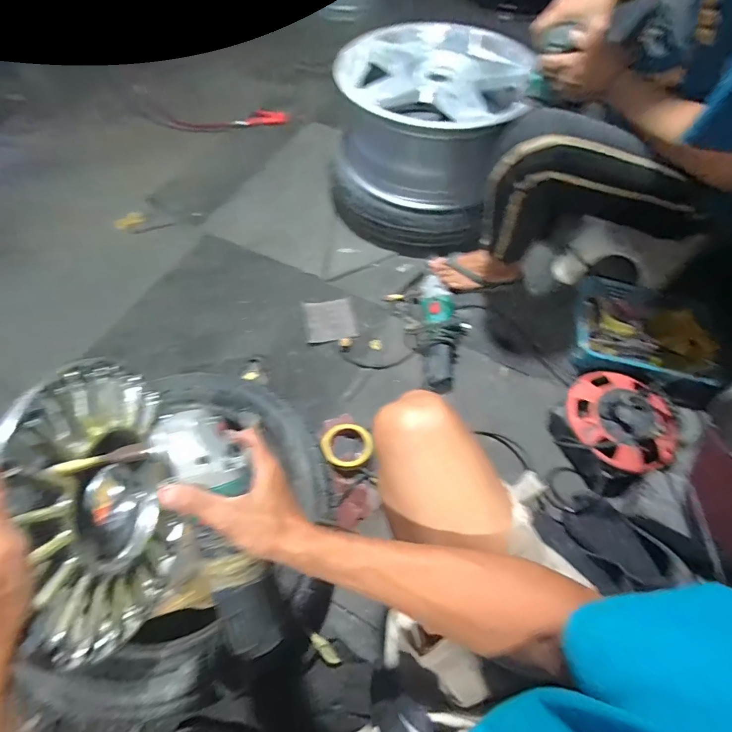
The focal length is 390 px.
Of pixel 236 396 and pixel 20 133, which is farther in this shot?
pixel 20 133

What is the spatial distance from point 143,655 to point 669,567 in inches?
33.04

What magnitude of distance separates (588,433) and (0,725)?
823 mm

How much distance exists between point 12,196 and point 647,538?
6.525ft

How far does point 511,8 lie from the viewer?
1925 millimetres

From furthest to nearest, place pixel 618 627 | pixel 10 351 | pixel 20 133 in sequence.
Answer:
pixel 20 133, pixel 10 351, pixel 618 627

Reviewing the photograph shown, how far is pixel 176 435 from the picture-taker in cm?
35.7

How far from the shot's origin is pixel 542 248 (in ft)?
3.42

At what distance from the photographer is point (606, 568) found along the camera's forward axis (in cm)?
67.4

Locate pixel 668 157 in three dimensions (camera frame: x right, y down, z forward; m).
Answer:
(0.466, -0.322, 0.603)

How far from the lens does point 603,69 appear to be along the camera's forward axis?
2.344ft

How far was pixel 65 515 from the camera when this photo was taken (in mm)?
358

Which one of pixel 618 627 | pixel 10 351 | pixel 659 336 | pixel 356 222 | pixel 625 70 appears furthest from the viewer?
pixel 10 351

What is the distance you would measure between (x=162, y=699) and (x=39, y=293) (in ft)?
4.43

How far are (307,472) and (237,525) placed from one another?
311mm

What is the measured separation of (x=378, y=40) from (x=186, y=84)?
844 millimetres

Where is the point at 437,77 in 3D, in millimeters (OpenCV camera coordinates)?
(170, -689, 935)

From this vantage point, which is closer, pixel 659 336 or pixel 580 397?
pixel 580 397

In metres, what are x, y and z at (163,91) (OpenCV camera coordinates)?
(-0.714, -0.969, 1.378)

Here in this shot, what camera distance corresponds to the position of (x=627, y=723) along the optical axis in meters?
0.21

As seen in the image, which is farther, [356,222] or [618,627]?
[356,222]

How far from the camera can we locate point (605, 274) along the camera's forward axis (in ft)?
3.03

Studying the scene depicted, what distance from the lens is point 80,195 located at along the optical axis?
55.96 inches
